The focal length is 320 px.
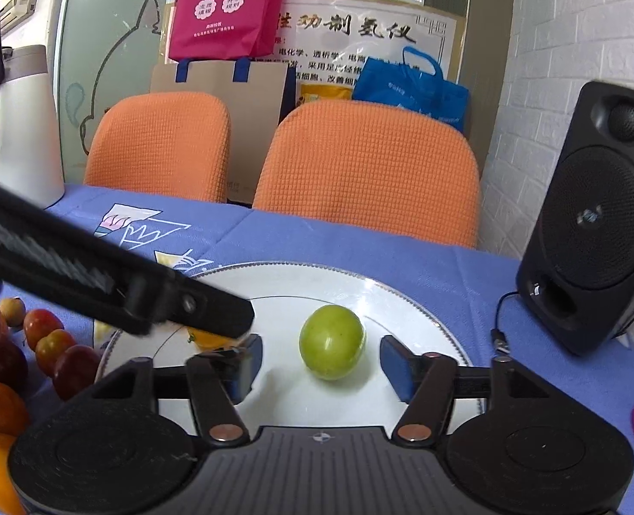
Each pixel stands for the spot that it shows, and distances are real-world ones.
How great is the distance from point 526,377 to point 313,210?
0.449m

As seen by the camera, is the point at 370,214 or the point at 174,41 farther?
the point at 174,41

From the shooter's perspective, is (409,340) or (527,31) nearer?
(409,340)

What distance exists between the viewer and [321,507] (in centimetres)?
3.6

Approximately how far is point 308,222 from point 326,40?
2.334 ft

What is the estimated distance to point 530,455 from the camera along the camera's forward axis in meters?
0.040

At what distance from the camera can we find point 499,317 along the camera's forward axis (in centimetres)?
25.5

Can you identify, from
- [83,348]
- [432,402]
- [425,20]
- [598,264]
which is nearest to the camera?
[432,402]

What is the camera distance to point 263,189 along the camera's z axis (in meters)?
0.498

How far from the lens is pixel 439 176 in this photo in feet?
1.534

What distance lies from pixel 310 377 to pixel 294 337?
0.034 metres

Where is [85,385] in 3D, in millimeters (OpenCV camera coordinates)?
(-120, 65, 124)

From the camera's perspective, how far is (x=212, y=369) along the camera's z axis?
0.286 feet

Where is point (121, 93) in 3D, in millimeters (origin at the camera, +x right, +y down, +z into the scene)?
(-779, -653, 976)

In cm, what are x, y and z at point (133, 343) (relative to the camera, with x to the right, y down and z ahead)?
(-10.6, 4.9, 15.9)

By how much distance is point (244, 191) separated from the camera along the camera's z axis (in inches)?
31.36

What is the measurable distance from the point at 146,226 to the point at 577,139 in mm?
452

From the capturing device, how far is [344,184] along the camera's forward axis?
1.618ft

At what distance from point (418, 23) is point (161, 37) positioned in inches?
32.70

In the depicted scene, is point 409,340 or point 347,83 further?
point 347,83

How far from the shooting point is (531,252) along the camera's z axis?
0.254 m

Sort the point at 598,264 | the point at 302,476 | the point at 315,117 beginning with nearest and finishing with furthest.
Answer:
1. the point at 302,476
2. the point at 598,264
3. the point at 315,117

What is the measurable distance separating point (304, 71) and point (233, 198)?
17.29 inches
